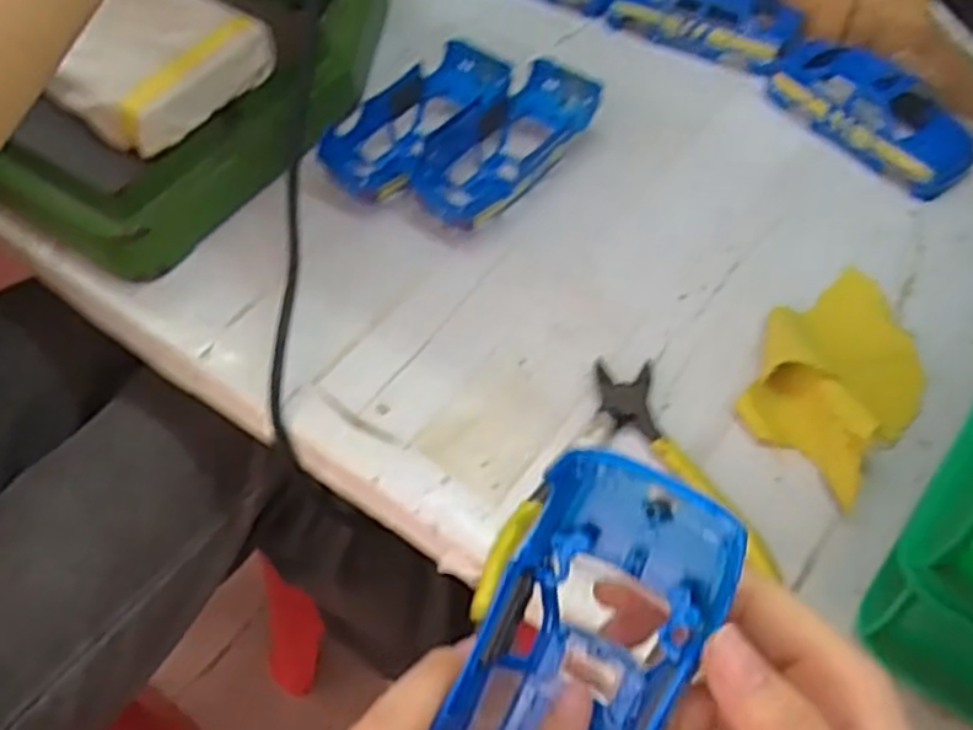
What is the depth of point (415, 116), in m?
0.537
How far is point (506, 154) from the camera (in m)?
0.518
